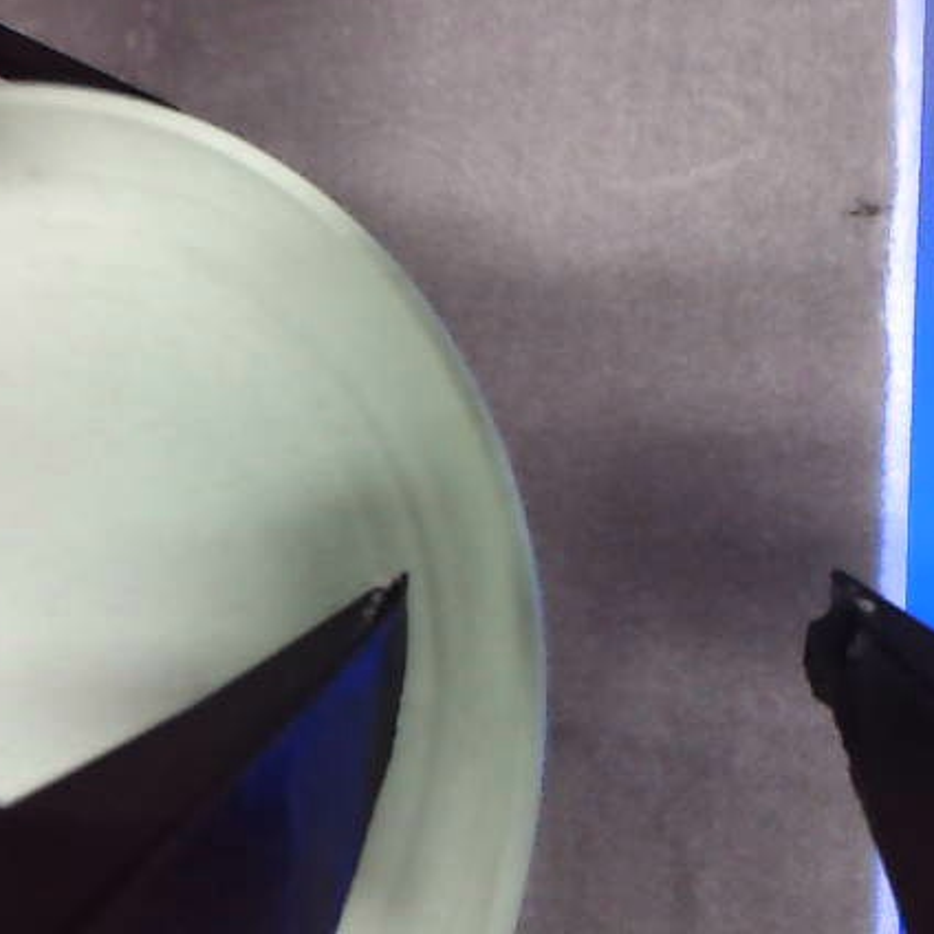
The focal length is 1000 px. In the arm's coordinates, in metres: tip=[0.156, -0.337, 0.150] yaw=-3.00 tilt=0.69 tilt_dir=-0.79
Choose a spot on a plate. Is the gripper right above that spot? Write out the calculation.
Plate: pixel (115, 430)
Where the gripper would land: (863, 596)
Gap right in the picture ≈ -0.076 m
Gap up in the picture ≈ 0.027 m
Picture right, in the arm's axes = (cos(yaw), sin(yaw)) = (cos(-3.00), sin(-3.00)) = (-0.990, -0.141)
Picture up, in the arm's axes = (-sin(yaw), cos(yaw)) = (0.141, -0.990)
Move = gap right * picture right + gap up * picture up = -0.076 * (-0.990, -0.141) + 0.027 * (0.141, -0.990) = (0.079, -0.016) m
Goal = tip + move = (0.156, -0.337) + (0.079, -0.016) = (0.235, -0.353) m
Distance to move = sqrt(0.079^2 + (-0.016)^2) = 0.081 m
Lined up (within 0.02 m)? 0.081 >= 0.02, so no
